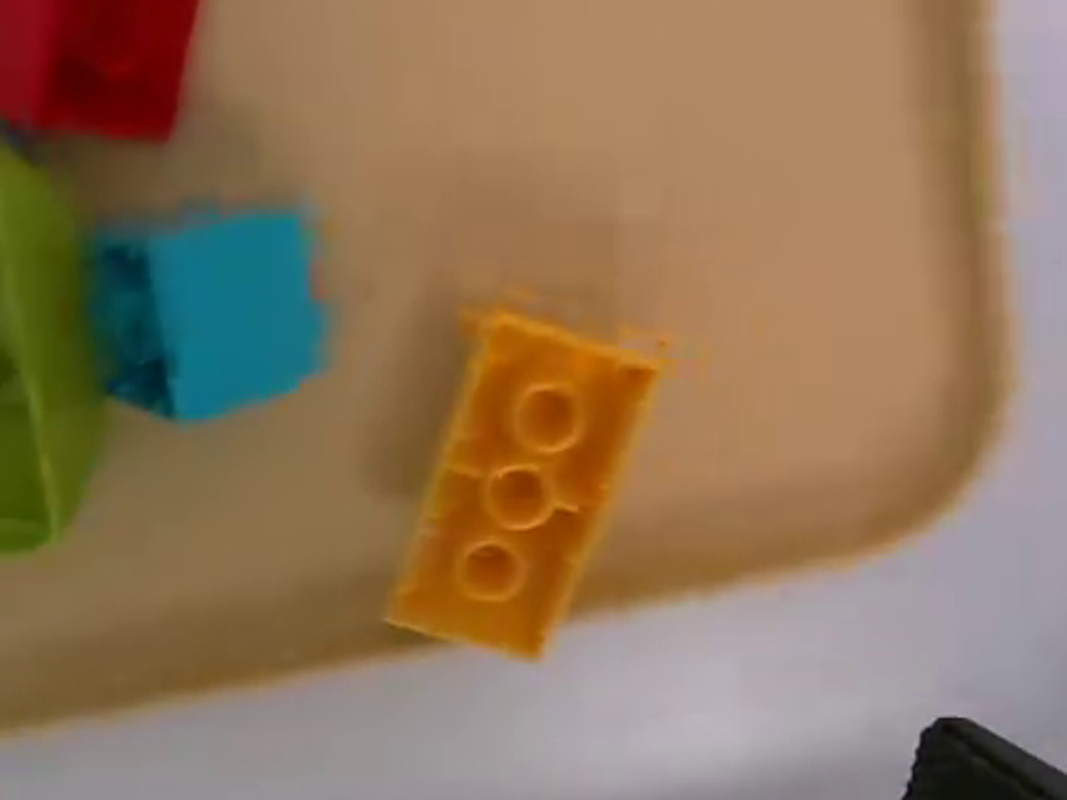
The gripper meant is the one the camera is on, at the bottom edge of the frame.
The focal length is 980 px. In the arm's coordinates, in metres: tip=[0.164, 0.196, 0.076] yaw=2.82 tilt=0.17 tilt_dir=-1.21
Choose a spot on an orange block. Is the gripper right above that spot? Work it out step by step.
Orange block: pixel (527, 477)
Going straight down, the gripper lands at: (494, 465)
Offset right in the picture ≈ 0.006 m
Offset up in the picture ≈ -0.002 m
Picture right, in the arm's axes = (cos(yaw), sin(yaw)) = (cos(2.82), sin(2.82)) = (-0.949, 0.316)
Picture up, in the arm's axes = (-sin(yaw), cos(yaw)) = (-0.316, -0.949)
Move = offset right · picture right + offset up · picture up = 0.006 · (-0.949, 0.316) + (-0.002) · (-0.316, -0.949) = (-0.005, 0.004) m
Target = tip + move = (0.164, 0.196) + (-0.005, 0.004) = (0.159, 0.200) m
Length of the move = √((-0.005)² + 0.004²) = 0.006 m
Lined up (within 0.02 m)? 0.006 < 0.02, so yes
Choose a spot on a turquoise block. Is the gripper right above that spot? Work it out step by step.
Turquoise block: pixel (218, 312)
Going straight down, the gripper lands at: (494, 465)
Offset right in the picture ≈ -0.047 m
Offset up in the picture ≈ 0.028 m
Picture right, in the arm's axes = (cos(yaw), sin(yaw)) = (cos(2.82), sin(2.82)) = (-0.949, 0.316)
Picture up, in the arm's axes = (-sin(yaw), cos(yaw)) = (-0.316, -0.949)
Move = offset right · picture right + offset up · picture up = -0.047 · (-0.949, 0.316) + 0.028 · (-0.316, -0.949) = (0.036, -0.041) m
Target = tip + move = (0.164, 0.196) + (0.036, -0.041) = (0.200, 0.155) m
Length of the move = √(0.036² + (-0.041)²) = 0.055 m
Lined up (within 0.02 m)? 0.055 ≥ 0.02, so no
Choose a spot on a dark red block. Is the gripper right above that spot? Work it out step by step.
Dark red block: pixel (53, 16)
Going straight down, the gripper lands at: (494, 465)
Offset right in the picture ≈ -0.066 m
Offset up in the picture ≈ 0.076 m
Picture right, in the arm's axes = (cos(yaw), sin(yaw)) = (cos(2.82), sin(2.82)) = (-0.949, 0.316)
Picture up, in the arm's axes = (-sin(yaw), cos(yaw)) = (-0.316, -0.949)
Move = offset right · picture right + offset up · picture up = -0.066 · (-0.949, 0.316) + 0.076 · (-0.316, -0.949) = (0.039, -0.093) m
Target = tip + move = (0.164, 0.196) + (0.039, -0.093) = (0.203, 0.103) m
Length of the move = √(0.039² + (-0.093)²) = 0.101 m
Lined up (within 0.02 m)? 0.101 ≥ 0.02, so no
